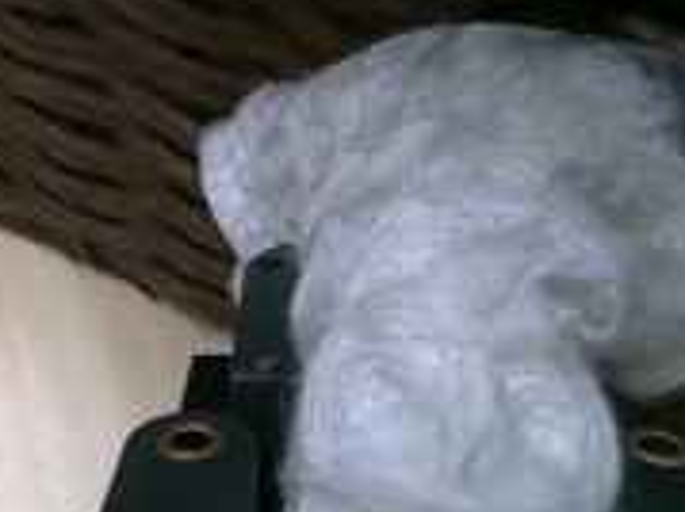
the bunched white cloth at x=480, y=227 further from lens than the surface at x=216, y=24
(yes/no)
No
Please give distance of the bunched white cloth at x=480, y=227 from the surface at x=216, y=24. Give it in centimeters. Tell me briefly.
Going straight from the bunched white cloth at x=480, y=227 to the surface at x=216, y=24 covers 4.1 centimeters.
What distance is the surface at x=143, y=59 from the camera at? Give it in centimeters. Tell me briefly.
The range from the camera to the surface at x=143, y=59 is 10.1 centimeters.
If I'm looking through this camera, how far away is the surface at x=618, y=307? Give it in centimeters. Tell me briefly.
The surface at x=618, y=307 sits 6.8 centimeters from the camera.
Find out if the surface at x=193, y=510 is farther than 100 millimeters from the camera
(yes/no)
No
